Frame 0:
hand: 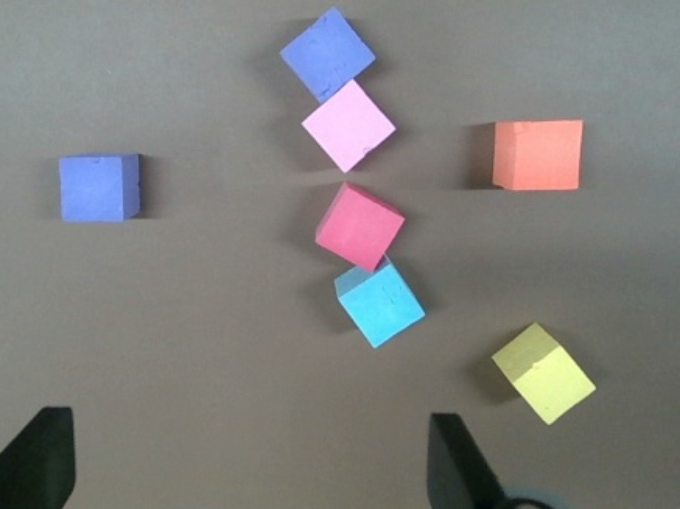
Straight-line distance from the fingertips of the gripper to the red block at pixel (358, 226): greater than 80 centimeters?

no

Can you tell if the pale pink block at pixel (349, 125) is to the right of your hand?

yes

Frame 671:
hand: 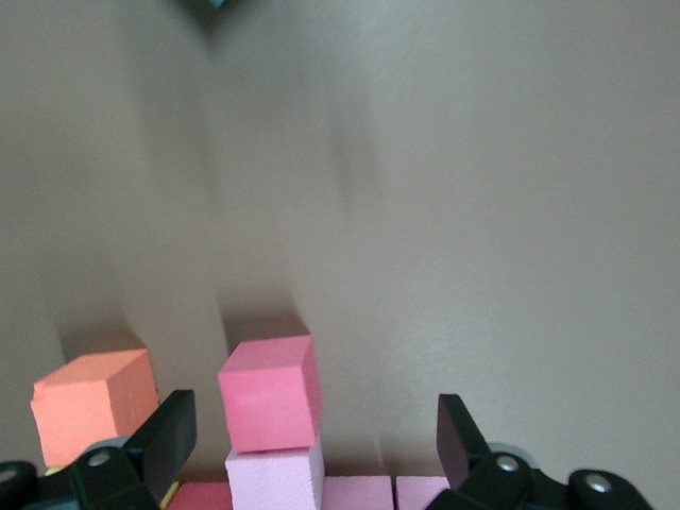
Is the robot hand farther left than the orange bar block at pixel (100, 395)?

no

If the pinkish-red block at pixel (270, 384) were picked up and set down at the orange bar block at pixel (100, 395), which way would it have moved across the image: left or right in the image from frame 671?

left

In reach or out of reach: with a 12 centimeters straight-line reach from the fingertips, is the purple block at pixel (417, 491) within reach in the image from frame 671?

no

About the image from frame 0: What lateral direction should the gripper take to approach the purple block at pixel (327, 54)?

right

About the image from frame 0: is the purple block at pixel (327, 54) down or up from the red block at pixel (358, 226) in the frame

up

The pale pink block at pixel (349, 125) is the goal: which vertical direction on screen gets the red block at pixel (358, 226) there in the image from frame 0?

up

